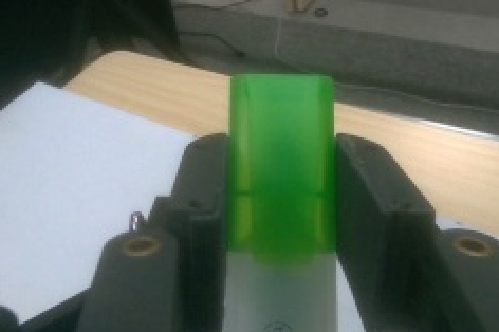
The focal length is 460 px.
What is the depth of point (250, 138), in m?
0.087
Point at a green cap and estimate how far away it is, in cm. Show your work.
Pixel: (282, 104)
Edge pixels: (282, 77), (282, 261)
Apparent size = 261 − 77 = 184 px
Real size ≈ 3.5 cm
Depth = focal length × real size / apparent size = 460 × 3.5 / 184 = 8.8 cm
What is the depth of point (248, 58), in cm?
183.4
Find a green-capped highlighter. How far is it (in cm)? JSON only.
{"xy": [280, 275], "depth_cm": 8.5}
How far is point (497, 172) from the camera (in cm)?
32.8
